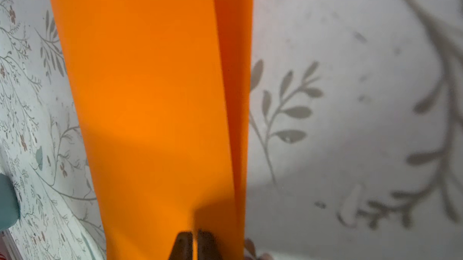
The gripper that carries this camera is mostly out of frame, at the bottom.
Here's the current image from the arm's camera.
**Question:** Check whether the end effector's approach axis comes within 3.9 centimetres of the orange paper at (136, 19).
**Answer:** no

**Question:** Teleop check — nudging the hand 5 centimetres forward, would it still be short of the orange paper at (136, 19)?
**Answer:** no

